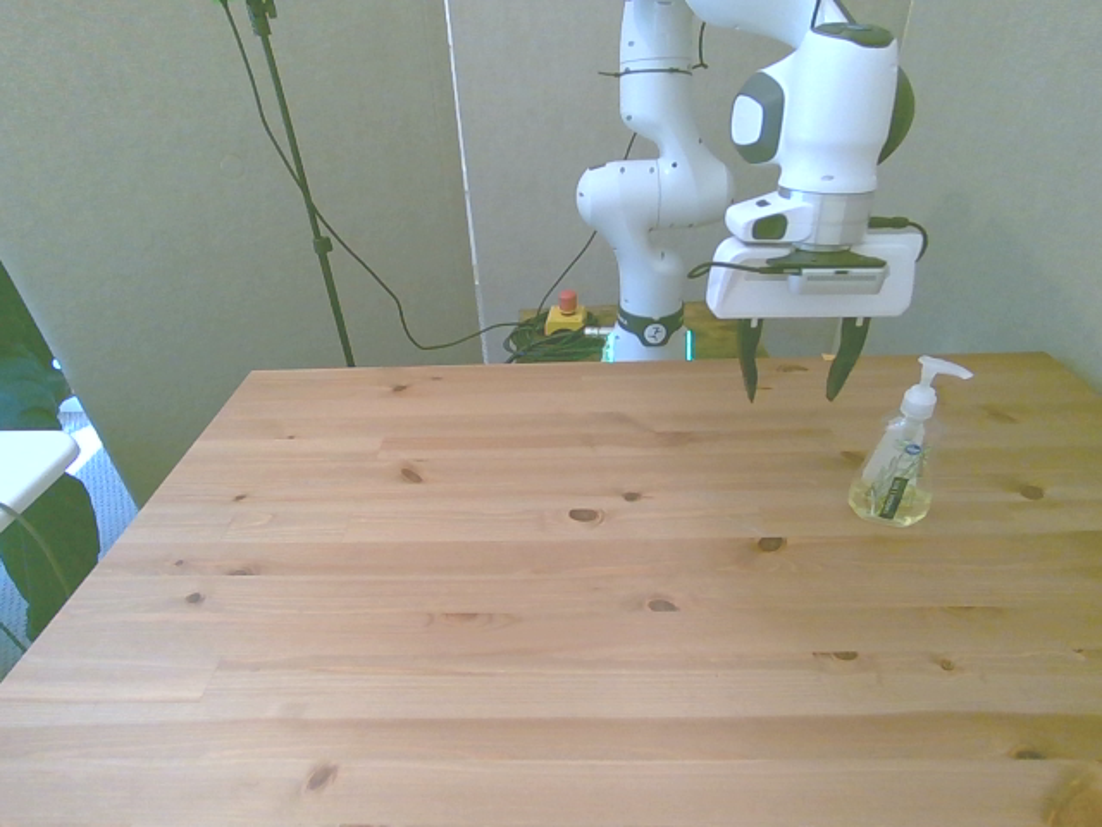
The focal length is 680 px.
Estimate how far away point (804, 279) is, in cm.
66.1
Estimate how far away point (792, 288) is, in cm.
66.5
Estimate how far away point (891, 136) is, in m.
0.671
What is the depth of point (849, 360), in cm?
70.8
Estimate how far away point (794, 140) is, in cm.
60.6
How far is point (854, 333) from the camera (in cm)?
69.4
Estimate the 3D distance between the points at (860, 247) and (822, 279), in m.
0.044
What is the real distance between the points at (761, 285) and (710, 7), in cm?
34.8
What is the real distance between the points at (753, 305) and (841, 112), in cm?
18.3
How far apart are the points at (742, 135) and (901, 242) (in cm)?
18.2
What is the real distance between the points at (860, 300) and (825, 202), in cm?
11.7
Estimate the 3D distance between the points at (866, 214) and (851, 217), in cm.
2.0
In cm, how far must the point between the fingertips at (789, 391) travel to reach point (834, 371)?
4.9
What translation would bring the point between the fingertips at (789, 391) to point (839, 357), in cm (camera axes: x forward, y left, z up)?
-3.1, -4.1, 3.5
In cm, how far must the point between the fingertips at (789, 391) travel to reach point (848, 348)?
7.4
